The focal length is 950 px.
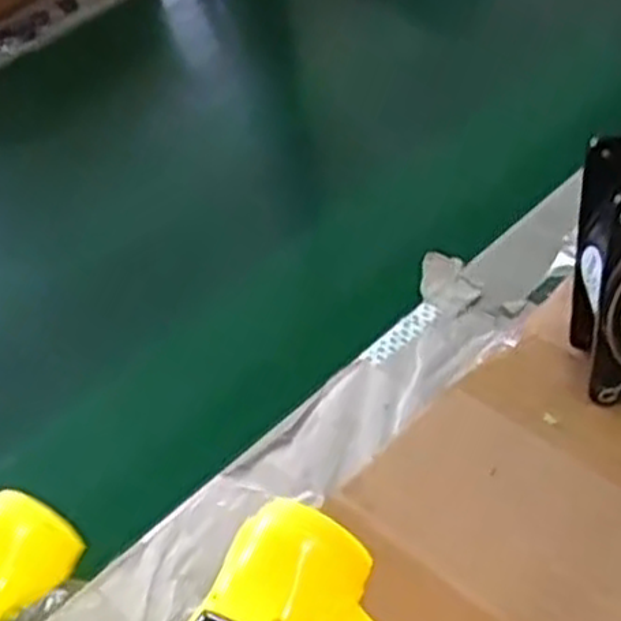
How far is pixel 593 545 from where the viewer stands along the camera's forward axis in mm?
380

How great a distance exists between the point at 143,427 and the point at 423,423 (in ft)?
2.25

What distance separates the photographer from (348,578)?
1.058 feet

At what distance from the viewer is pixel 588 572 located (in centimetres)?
37.2

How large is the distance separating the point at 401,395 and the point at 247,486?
8.6cm

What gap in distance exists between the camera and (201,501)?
0.43 m

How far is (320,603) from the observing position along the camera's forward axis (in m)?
0.32

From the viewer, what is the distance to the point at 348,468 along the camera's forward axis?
42.7cm

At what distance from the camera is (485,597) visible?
0.37 meters

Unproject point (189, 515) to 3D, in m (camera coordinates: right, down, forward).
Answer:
(-0.055, 0.093, 0.427)

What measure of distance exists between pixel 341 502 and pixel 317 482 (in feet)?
0.06

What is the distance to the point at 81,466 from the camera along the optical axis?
1037 mm

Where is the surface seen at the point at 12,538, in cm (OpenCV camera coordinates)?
(-12.8, 9.9, 40.9)

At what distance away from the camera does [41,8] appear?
78.0 centimetres

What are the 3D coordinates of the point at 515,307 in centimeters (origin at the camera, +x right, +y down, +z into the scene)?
(10.4, 0.0, 48.1)
